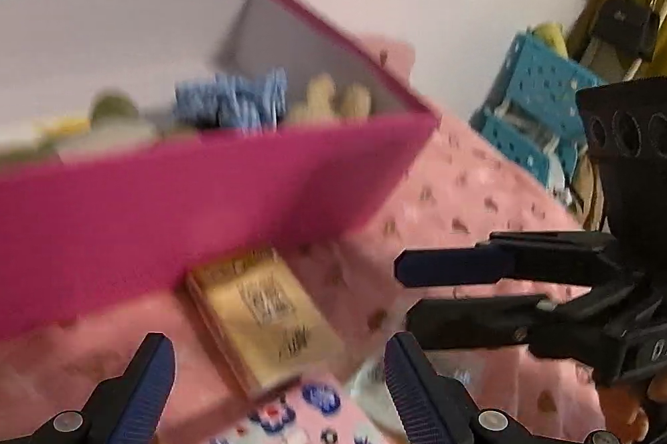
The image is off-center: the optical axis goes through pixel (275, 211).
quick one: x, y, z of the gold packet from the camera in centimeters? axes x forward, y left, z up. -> 19.7, 0.5, -4.8
